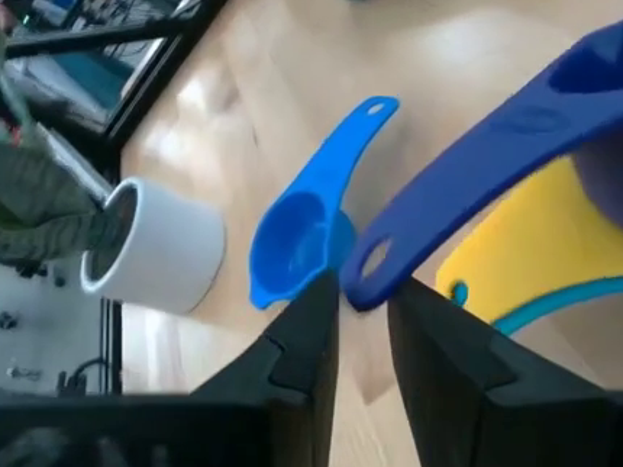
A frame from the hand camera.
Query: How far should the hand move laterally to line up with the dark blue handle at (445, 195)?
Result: right by 0.016 metres
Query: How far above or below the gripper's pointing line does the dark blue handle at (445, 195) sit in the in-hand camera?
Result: up by 0.024 metres
